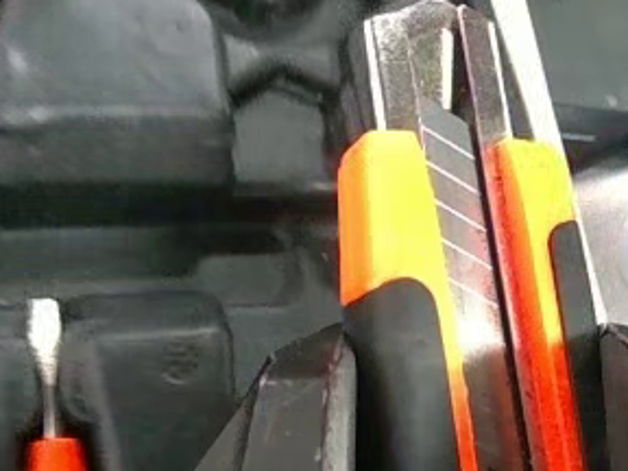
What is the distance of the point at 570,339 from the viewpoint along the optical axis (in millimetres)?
91

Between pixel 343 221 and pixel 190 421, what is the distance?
0.123 ft

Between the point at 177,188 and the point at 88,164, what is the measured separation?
0.01m

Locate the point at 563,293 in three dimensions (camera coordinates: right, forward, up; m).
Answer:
(0.027, 0.093, -0.006)

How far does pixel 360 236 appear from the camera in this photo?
0.09 metres

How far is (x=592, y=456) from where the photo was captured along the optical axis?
86mm

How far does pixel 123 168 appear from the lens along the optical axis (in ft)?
0.43

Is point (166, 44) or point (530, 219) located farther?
point (166, 44)

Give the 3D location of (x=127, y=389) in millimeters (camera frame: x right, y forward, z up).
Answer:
(-24, 115, -20)

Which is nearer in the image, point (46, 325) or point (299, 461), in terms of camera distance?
point (299, 461)

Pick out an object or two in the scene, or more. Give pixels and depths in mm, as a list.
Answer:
- utility knife (461,419): 84 mm

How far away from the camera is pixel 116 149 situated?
0.13 meters

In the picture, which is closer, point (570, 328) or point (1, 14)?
point (570, 328)

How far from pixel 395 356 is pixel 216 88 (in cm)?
6.7

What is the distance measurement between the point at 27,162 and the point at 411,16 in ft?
0.19

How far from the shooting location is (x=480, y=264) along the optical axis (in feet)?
0.31

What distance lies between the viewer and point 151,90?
0.13 m

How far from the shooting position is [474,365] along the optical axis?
0.288ft
